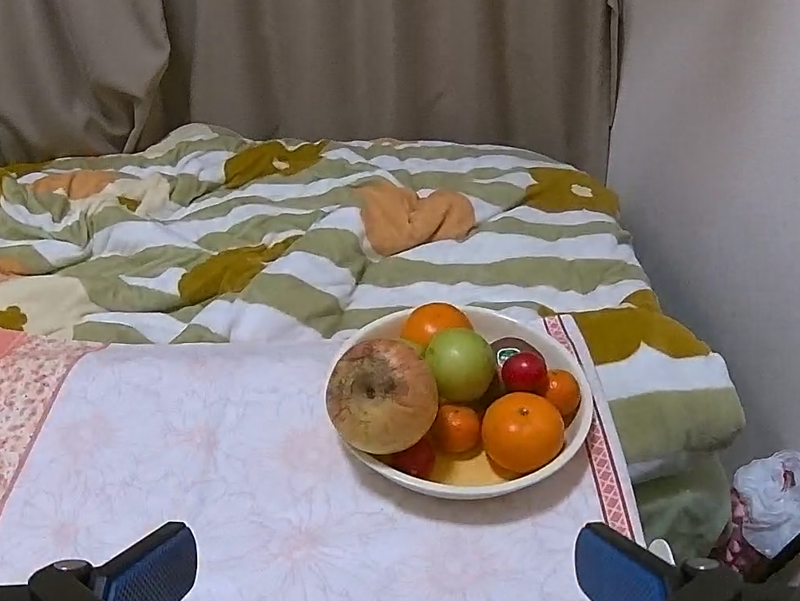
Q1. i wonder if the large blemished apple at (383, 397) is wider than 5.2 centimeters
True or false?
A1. true

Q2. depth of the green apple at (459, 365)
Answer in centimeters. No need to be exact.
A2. 42

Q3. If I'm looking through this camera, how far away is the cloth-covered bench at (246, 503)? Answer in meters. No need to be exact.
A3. 0.41

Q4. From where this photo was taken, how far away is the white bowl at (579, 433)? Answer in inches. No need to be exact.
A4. 16

